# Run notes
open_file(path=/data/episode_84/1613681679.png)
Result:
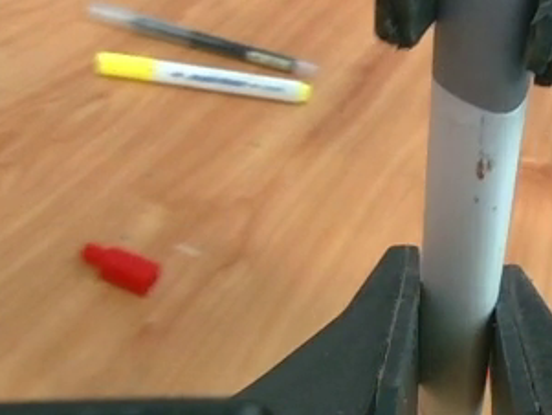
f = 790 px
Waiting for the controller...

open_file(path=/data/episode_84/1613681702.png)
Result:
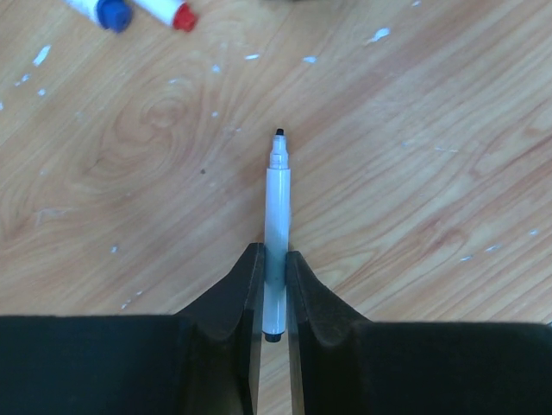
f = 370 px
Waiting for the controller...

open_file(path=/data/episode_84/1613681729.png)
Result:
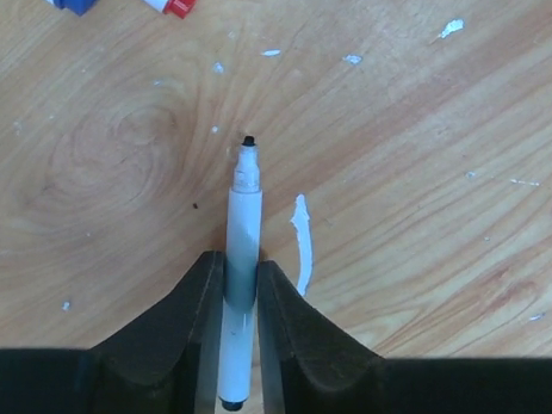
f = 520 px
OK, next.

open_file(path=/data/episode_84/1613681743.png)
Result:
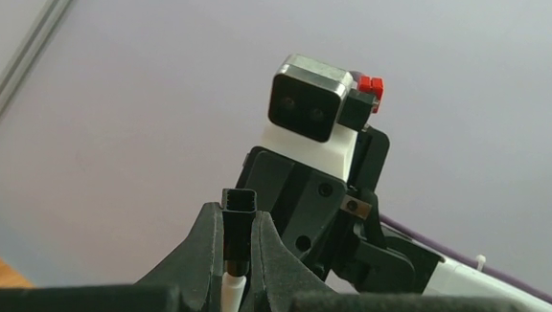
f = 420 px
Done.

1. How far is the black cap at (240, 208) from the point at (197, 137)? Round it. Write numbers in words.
sixty centimetres
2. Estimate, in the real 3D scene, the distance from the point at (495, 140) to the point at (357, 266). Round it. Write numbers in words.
fifty centimetres
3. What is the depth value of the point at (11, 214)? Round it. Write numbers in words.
seventy-three centimetres
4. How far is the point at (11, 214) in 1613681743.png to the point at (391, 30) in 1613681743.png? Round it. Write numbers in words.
seventy-six centimetres
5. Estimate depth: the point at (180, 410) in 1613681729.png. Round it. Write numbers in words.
six centimetres
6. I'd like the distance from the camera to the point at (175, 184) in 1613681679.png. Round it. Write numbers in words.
forty-three centimetres
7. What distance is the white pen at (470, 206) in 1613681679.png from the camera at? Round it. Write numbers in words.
ten centimetres
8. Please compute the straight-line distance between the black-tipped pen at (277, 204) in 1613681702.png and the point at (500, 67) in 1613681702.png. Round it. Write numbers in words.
nine centimetres
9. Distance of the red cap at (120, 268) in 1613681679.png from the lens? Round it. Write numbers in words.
thirty-eight centimetres
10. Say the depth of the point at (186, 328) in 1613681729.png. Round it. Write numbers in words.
nine centimetres
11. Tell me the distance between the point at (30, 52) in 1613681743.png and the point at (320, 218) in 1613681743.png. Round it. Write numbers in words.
seventy-three centimetres
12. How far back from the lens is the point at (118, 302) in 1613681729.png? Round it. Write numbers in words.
fifteen centimetres
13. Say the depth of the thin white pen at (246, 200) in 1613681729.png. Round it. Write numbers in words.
fourteen centimetres
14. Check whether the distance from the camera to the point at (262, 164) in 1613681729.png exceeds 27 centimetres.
no
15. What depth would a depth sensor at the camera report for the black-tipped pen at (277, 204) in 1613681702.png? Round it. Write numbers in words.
fourteen centimetres
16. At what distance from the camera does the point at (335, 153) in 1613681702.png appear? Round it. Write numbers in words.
fourteen centimetres
